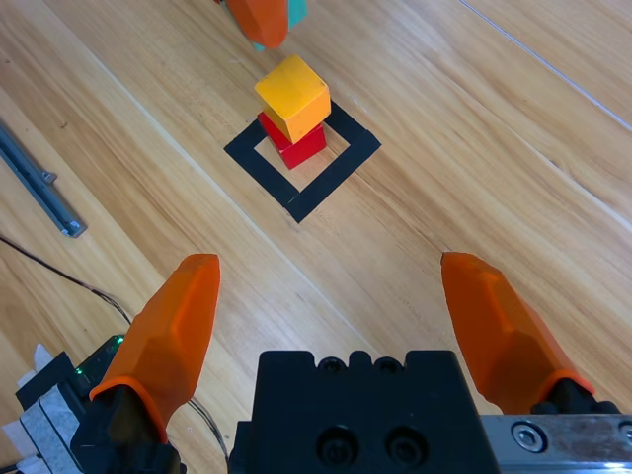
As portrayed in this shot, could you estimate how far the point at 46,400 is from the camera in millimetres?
319

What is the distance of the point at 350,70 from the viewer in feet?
1.179

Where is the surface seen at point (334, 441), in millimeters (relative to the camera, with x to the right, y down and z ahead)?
(3, 35, 68)

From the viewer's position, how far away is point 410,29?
1.182 ft

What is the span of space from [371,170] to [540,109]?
0.513ft

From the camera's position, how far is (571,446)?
2.81 inches

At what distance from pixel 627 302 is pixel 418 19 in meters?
0.304

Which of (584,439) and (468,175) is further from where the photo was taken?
(468,175)

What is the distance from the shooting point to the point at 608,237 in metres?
0.311

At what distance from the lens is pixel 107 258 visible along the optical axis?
0.351 meters

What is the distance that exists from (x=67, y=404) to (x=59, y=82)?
311 millimetres

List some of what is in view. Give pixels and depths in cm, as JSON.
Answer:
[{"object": "tape", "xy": [327, 189], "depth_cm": 34.2}]

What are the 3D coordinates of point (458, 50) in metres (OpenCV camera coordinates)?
(0.131, -0.178, 0.351)

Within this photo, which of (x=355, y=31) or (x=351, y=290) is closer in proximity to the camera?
(x=351, y=290)

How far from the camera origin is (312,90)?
27.2 centimetres

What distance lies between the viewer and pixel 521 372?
0.100 m

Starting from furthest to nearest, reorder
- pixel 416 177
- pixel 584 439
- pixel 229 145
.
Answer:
pixel 229 145 > pixel 416 177 > pixel 584 439

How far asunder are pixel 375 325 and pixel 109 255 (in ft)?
0.810
